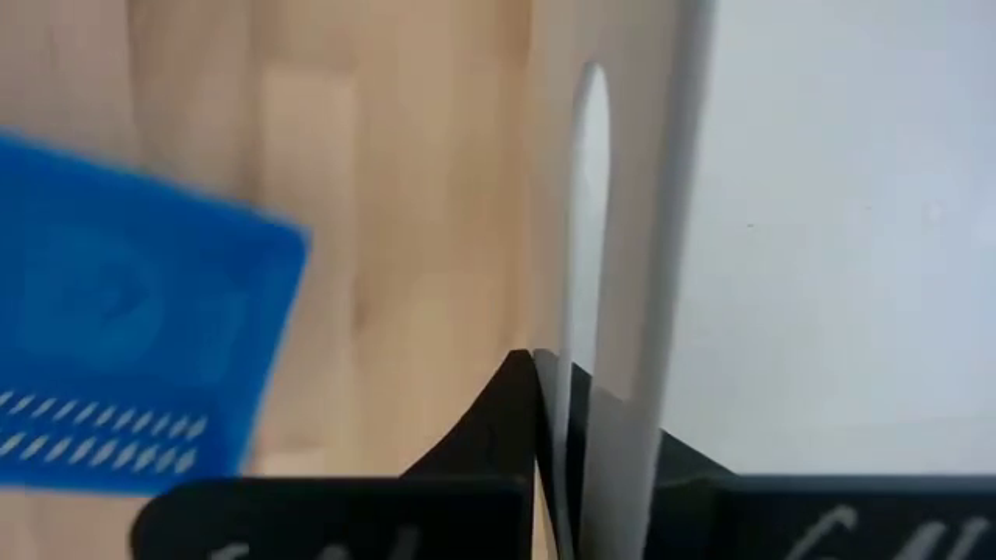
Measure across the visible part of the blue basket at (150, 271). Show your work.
Real span ≈ 12.1 cm
Edge pixels: (132, 492), (154, 180)
Apparent span = √((154 - 132)² + (492 - 180)²) = 313 px
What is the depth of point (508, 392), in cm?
8.3
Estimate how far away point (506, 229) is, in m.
0.289
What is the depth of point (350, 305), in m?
0.261
